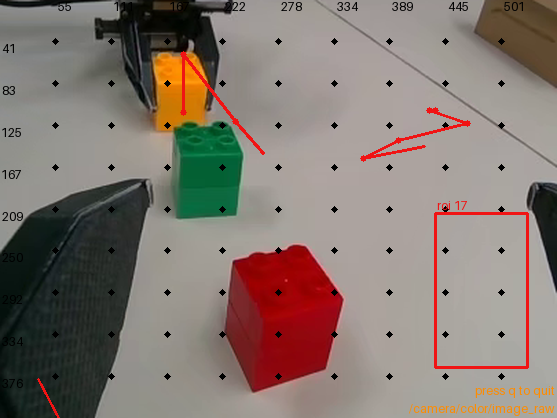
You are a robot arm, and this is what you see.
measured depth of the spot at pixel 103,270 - 81 mm
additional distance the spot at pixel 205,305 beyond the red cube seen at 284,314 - 45 mm
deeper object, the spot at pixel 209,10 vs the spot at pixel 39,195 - the spot at pixel 209,10
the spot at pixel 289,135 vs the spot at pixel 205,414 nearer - the spot at pixel 205,414
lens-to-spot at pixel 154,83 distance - 331 mm
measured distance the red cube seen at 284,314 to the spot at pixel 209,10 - 253 mm
